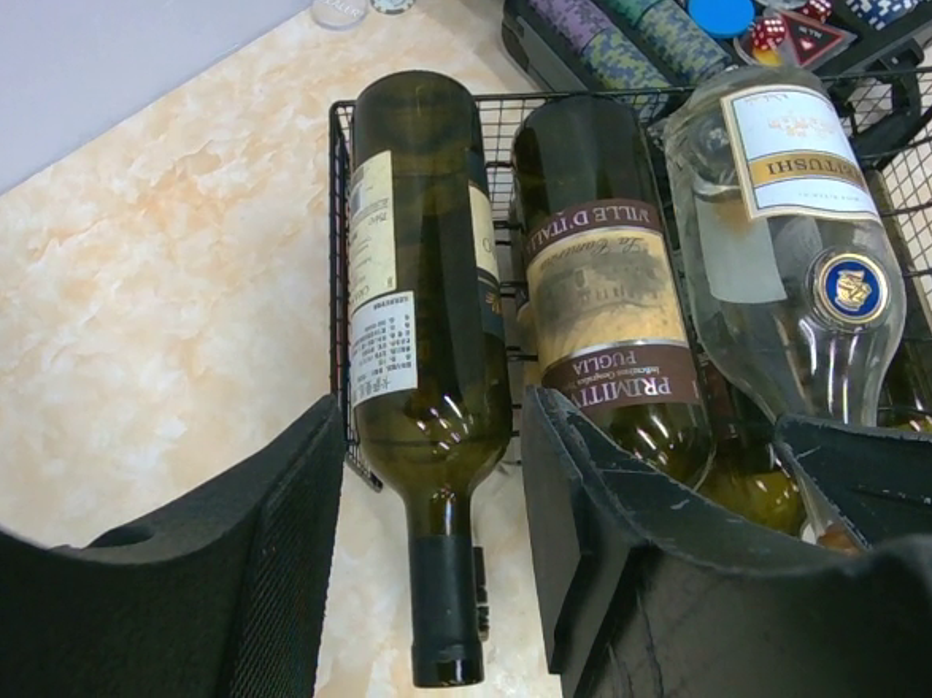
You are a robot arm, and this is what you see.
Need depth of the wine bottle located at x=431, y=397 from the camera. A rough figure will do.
0.29 m.

